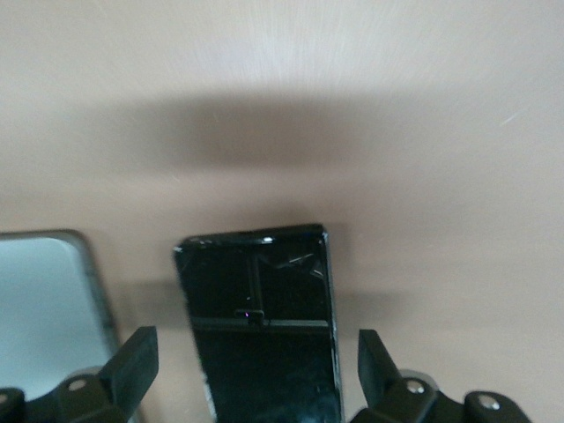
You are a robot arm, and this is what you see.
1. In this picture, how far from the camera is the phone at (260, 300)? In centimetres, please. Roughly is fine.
16 cm.
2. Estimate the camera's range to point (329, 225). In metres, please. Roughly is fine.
0.16 m.
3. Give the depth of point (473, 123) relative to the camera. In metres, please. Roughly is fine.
0.14 m.
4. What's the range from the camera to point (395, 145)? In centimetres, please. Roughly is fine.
15 cm.
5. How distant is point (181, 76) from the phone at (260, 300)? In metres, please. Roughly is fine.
0.11 m.
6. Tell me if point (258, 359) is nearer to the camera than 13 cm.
Nope.
